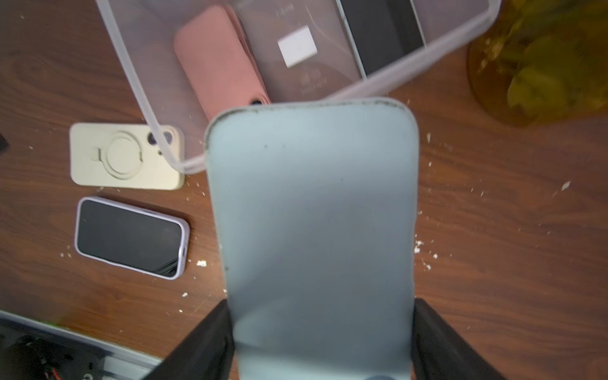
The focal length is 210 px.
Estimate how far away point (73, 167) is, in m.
0.281
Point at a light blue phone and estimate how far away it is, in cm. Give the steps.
Position in the image: (312, 214)
Edges: (218, 238), (414, 238)
Apparent size = 414 - 218 = 196 px
Physical size ≈ 6.8 cm
Distance from the camera = focal length × physical size / apparent size = 210 × 6.8 / 196 = 7.3 cm
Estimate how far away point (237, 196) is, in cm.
7.3
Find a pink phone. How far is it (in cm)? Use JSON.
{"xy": [217, 62], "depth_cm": 25.5}
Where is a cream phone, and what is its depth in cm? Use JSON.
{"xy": [127, 155], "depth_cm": 27.1}
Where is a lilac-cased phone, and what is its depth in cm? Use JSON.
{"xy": [132, 236], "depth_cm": 27.6}
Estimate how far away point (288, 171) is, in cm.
7.1
